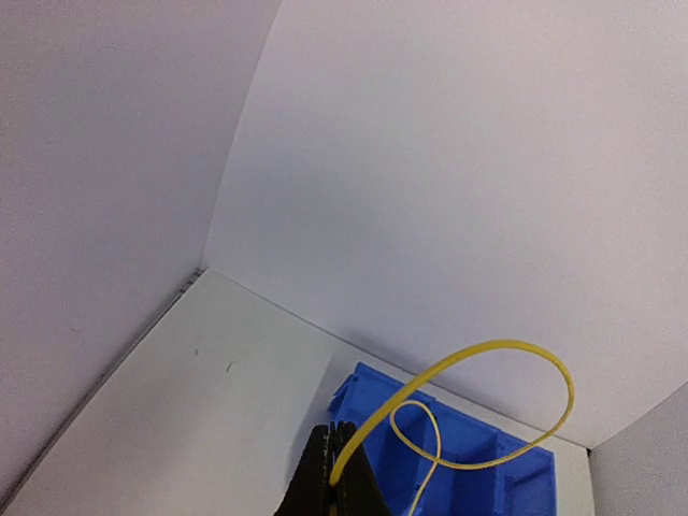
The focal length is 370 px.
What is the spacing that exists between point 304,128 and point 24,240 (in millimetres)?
421

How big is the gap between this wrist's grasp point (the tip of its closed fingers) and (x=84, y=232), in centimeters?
35.1

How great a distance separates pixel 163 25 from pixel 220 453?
21.69 inches

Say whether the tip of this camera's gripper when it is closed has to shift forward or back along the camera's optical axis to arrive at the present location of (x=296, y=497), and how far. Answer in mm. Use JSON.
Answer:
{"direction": "back", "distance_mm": 33}

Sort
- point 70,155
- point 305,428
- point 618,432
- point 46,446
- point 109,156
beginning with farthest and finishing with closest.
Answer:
1. point 618,432
2. point 305,428
3. point 46,446
4. point 109,156
5. point 70,155

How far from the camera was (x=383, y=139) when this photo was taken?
1.715 feet

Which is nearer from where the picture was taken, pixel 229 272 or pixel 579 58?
pixel 579 58

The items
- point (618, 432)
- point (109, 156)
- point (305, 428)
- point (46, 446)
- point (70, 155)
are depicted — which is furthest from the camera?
point (618, 432)

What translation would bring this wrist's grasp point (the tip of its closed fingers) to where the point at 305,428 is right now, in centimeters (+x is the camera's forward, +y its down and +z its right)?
(47.1, 24.1, -4.6)

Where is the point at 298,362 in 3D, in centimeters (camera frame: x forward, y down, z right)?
(66.5, 20.6, -6.6)

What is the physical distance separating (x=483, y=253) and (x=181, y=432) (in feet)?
1.825

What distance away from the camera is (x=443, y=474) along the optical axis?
0.577 metres

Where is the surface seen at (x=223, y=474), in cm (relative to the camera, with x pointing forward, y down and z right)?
(45.1, 32.3, -16.1)

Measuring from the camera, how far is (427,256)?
604mm

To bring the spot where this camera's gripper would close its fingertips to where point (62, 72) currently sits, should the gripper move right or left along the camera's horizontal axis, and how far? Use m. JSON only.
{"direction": "left", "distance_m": 0.198}

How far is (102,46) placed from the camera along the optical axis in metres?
0.218

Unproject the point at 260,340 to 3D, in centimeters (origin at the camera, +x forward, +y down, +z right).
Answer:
(66.9, 16.5, -13.7)

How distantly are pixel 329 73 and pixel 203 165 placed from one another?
23.4 cm

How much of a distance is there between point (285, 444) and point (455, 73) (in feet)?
2.002

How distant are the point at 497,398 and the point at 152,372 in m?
0.715

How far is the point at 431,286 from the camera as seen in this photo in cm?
63.2

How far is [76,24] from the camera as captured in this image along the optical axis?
18.1 centimetres

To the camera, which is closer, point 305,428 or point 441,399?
point 305,428

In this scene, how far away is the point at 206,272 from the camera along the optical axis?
2.420ft

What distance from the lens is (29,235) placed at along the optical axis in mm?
239

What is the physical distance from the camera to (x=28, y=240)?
0.787 ft

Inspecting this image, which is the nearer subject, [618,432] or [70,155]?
[70,155]
